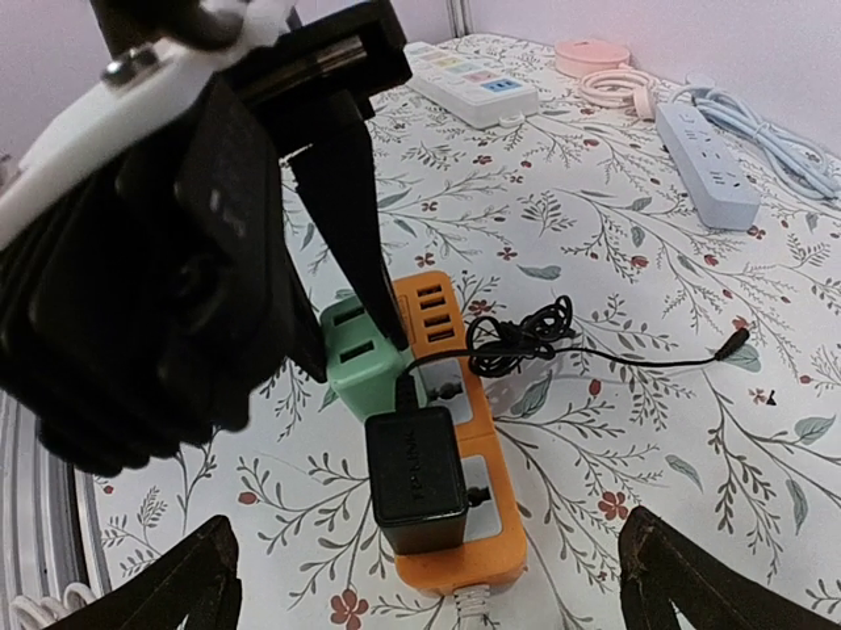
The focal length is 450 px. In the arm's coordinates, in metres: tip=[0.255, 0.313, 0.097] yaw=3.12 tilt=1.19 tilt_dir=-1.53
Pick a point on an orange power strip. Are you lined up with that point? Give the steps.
Orange power strip: at (489, 561)
Going straight down, the gripper lands at: (427, 543)
Offset right in the picture ≈ 0.012 m
Offset up in the picture ≈ 0.006 m (as if seen from straight overhead; perspective puts the point's pixel below the landing spot)
Picture right, in the arm's axes = (cos(yaw), sin(yaw)) = (cos(3.12), sin(3.12)) = (-1.000, 0.022)
Picture up, in the arm's axes = (-sin(yaw), cos(yaw)) = (-0.022, -1.000)
Move = offset right * picture right + offset up * picture up = 0.012 * (-1.000, 0.022) + 0.006 * (-0.022, -1.000) = (-0.012, -0.006) m
Target = tip + move = (0.255, 0.313) + (-0.012, -0.006) = (0.243, 0.307) m
Length of the move = sqrt((-0.012)^2 + (-0.006)^2) = 0.013 m
Lined up (within 0.02 m)? 0.013 < 0.02, so yes
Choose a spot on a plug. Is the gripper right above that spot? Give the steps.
Plug: at (418, 492)
Going straight down, the gripper lands at: (427, 543)
Offset right in the picture ≈ -0.004 m
Offset up in the picture ≈ 0.018 m
Picture right, in the arm's axes = (cos(yaw), sin(yaw)) = (cos(3.12), sin(3.12)) = (-1.000, 0.022)
Picture up, in the arm's axes = (-sin(yaw), cos(yaw)) = (-0.022, -1.000)
Move = offset right * picture right + offset up * picture up = -0.004 * (-1.000, 0.022) + 0.018 * (-0.022, -1.000) = (0.004, -0.018) m
Target = tip + move = (0.255, 0.313) + (0.004, -0.018) = (0.259, 0.295) m
Length of the move = sqrt(0.004^2 + (-0.018)^2) = 0.018 m
Lined up (within 0.02 m)? 0.018 < 0.02, so yes
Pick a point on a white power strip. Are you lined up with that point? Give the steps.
White power strip: at (726, 200)
Going straight down, the gripper lands at: (427, 543)
Offset right in the picture ≈ 0.201 m
Offset up in the picture ≈ 0.201 m
Picture right, in the arm's axes = (cos(yaw), sin(yaw)) = (cos(3.12), sin(3.12)) = (-1.000, 0.022)
Picture up, in the arm's axes = (-sin(yaw), cos(yaw)) = (-0.022, -1.000)
Move = offset right * picture right + offset up * picture up = 0.201 * (-1.000, 0.022) + 0.201 * (-0.022, -1.000) = (-0.205, -0.197) m
Target = tip + move = (0.255, 0.313) + (-0.205, -0.197) = (0.050, 0.116) m
Length of the move = sqrt((-0.205)^2 + (-0.197)^2) = 0.284 m
Lined up (within 0.02 m)? 0.284 >= 0.02, so no
